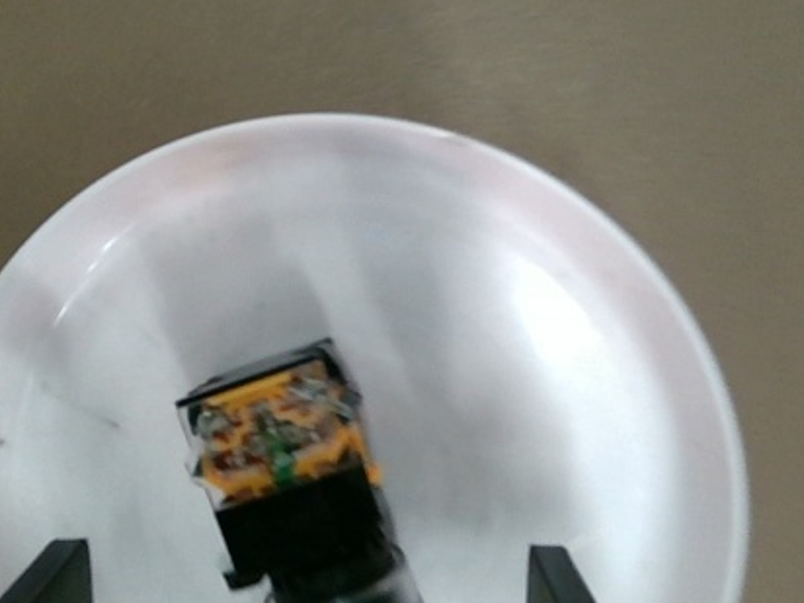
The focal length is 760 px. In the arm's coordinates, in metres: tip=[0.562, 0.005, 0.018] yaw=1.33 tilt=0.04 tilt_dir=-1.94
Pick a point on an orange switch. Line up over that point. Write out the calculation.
Orange switch: at (293, 473)
Spot straight below the gripper: (316, 564)
Offset right in the image: about -0.005 m
Offset up in the image: about 0.023 m
Image right, in the arm's axes = (cos(yaw), sin(yaw)) = (cos(1.33), sin(1.33)) = (0.238, 0.971)
Image up, in the arm's axes = (-sin(yaw), cos(yaw)) = (-0.971, 0.238)
Move = offset right * image right + offset up * image up = -0.005 * (0.238, 0.971) + 0.023 * (-0.971, 0.238) = (-0.024, 0.001) m
Target = tip + move = (0.562, 0.005) + (-0.024, 0.001) = (0.538, 0.006) m
Length of the move = sqrt((-0.024)^2 + 0.001^2) = 0.024 m
Lined up before the move (within 0.02 m)? 0.024 >= 0.02, so no
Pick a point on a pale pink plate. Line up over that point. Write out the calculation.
Pale pink plate: at (557, 346)
Spot straight below the gripper: (316, 564)
Offset right in the image: about 0.054 m
Offset up in the image: about 0.045 m
Image right, in the arm's axes = (cos(yaw), sin(yaw)) = (cos(1.33), sin(1.33)) = (0.238, 0.971)
Image up, in the arm's axes = (-sin(yaw), cos(yaw)) = (-0.971, 0.238)
Move = offset right * image right + offset up * image up = 0.054 * (0.238, 0.971) + 0.045 * (-0.971, 0.238) = (-0.031, 0.063) m
Target = tip + move = (0.562, 0.005) + (-0.031, 0.063) = (0.531, 0.068) m
Length of the move = sqrt((-0.031)^2 + 0.063^2) = 0.070 m
Lined up before the move (within 0.02 m)? 0.070 >= 0.02, so no
